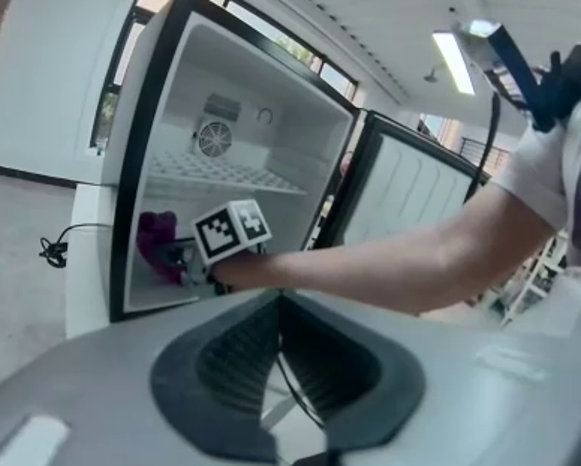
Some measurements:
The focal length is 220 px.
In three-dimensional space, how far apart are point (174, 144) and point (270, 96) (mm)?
approximately 241 mm
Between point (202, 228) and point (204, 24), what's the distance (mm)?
approximately 241 mm
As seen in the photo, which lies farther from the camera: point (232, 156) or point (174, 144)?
point (232, 156)
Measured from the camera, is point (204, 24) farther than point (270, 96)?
no
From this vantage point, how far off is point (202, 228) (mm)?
approximately 282 mm
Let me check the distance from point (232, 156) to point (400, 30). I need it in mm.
approximately 2834 mm
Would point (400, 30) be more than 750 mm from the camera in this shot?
yes
